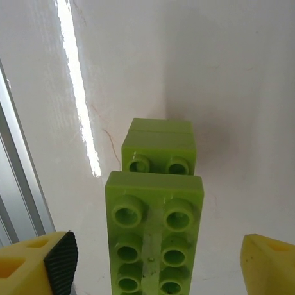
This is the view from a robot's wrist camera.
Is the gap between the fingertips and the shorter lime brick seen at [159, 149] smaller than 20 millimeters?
no
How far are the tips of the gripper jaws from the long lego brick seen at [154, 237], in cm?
0.3 centimeters
